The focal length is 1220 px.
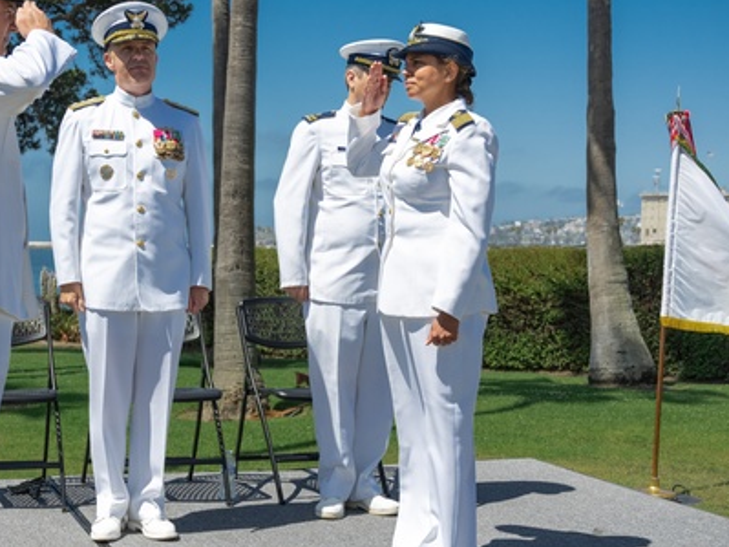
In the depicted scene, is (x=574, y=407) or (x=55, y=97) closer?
(x=574, y=407)

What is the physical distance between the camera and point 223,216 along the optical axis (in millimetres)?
11325

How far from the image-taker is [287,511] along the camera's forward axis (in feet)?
19.2

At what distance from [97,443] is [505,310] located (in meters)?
13.8

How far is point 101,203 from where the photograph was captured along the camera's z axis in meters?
5.20

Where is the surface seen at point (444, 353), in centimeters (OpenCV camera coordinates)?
(29, 29, 449)

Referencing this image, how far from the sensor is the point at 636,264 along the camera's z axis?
18.6 meters

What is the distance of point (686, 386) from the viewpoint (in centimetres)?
1626

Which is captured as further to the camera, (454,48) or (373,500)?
(373,500)

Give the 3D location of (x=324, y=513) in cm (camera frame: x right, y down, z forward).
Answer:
(-19, 112, 567)

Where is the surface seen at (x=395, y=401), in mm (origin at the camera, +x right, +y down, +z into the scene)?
(114, 498, 4775)

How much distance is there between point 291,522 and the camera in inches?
218

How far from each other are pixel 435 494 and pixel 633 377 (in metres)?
11.2

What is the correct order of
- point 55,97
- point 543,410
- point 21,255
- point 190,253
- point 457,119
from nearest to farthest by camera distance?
1. point 21,255
2. point 457,119
3. point 190,253
4. point 543,410
5. point 55,97

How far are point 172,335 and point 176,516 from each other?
3.11 ft

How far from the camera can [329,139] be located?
600 centimetres

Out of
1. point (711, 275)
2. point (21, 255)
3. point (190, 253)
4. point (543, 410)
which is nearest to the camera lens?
point (21, 255)

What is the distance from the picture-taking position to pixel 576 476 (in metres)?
6.99

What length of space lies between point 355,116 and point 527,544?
7.15 ft

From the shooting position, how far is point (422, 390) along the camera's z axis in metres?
4.55

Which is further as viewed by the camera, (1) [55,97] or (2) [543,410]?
(1) [55,97]

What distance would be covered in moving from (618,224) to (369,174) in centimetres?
953

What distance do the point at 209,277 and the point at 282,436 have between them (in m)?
5.55
